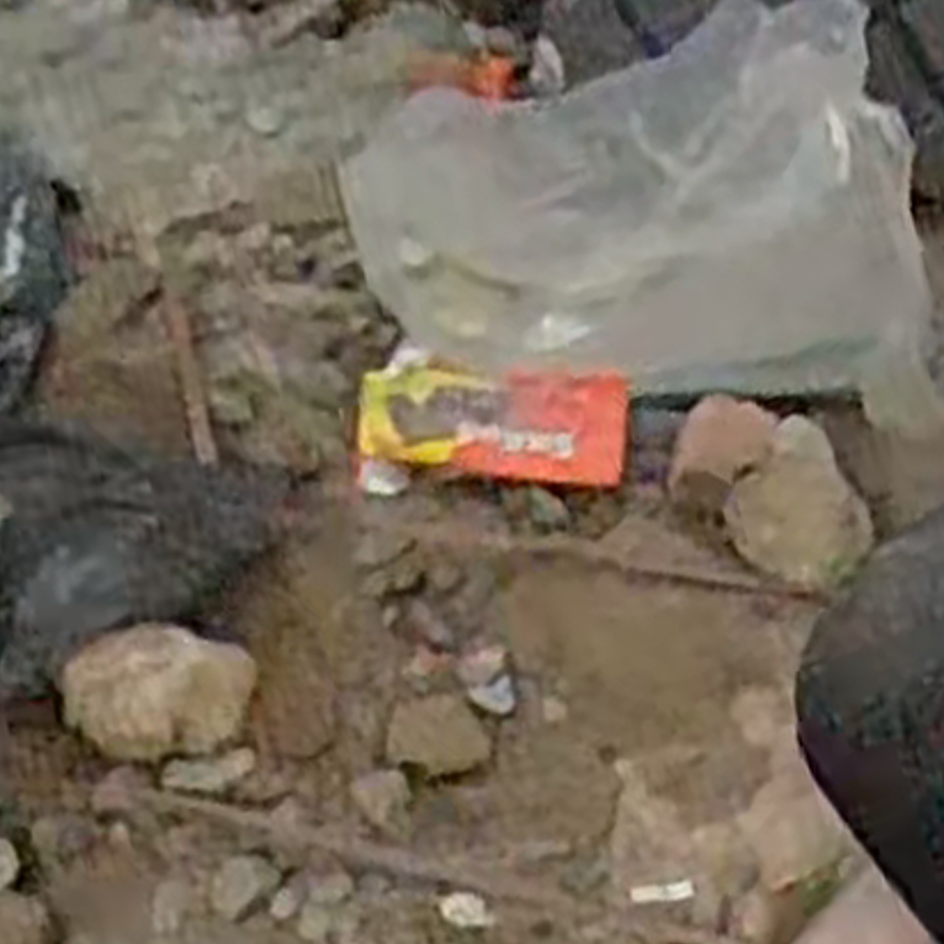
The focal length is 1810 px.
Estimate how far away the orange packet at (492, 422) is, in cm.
88.1
